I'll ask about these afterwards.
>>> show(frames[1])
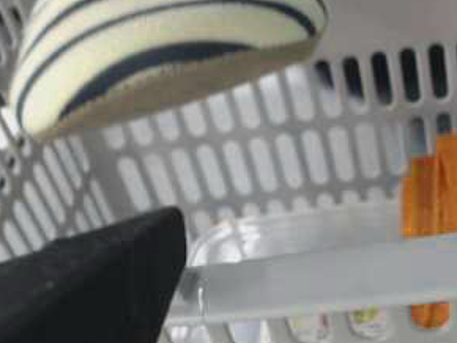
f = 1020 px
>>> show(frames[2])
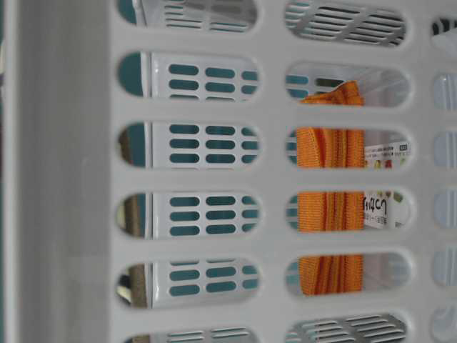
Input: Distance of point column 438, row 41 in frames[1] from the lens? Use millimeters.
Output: Roughly 487 mm from the viewpoint.
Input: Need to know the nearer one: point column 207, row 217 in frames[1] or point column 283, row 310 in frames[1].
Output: Point column 283, row 310 in frames[1] sits closer.
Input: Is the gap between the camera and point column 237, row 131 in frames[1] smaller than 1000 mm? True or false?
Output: True.
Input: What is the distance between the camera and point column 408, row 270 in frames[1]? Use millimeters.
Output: I'd estimate 226 mm.
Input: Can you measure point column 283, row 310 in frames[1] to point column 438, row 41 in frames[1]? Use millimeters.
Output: 291 mm or so.
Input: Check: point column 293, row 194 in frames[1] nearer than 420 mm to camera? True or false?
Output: False.
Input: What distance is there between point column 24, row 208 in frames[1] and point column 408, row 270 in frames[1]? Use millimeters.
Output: Close to 259 mm.
